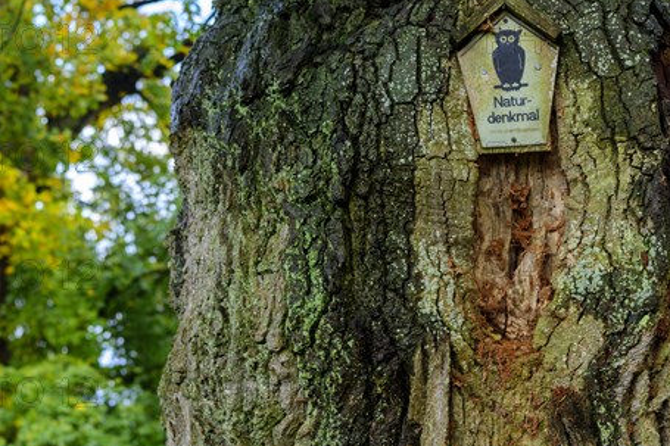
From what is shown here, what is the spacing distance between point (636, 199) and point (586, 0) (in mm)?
573

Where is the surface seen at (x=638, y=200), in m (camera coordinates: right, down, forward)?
(0.78, -0.06, 2.73)

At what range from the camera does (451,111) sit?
2843 millimetres

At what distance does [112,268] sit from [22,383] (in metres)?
1.55

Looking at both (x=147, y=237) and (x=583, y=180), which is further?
(x=147, y=237)

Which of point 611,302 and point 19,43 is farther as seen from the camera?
point 19,43

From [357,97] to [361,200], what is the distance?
0.28 meters

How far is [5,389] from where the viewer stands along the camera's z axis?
432 inches

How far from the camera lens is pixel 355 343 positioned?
278cm

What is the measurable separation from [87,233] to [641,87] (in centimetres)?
915

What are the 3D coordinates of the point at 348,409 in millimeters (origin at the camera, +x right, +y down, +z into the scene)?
(35, 491, 2792)

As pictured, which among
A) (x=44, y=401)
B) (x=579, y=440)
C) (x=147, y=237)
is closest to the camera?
(x=579, y=440)

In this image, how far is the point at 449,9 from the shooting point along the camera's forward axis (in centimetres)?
294

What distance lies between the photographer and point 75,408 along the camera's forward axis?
27.8 feet

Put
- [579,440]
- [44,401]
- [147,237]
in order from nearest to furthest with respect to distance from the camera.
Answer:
[579,440], [44,401], [147,237]

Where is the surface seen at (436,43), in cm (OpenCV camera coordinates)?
(28, -49, 289)

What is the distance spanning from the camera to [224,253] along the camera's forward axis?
9.94 feet

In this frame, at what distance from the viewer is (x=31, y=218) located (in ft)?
36.3

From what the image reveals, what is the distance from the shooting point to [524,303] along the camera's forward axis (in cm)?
284

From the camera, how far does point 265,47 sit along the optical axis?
10.2 feet

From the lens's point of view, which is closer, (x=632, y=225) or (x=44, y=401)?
(x=632, y=225)

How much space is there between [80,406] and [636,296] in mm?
6515

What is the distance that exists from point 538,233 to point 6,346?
10656 mm
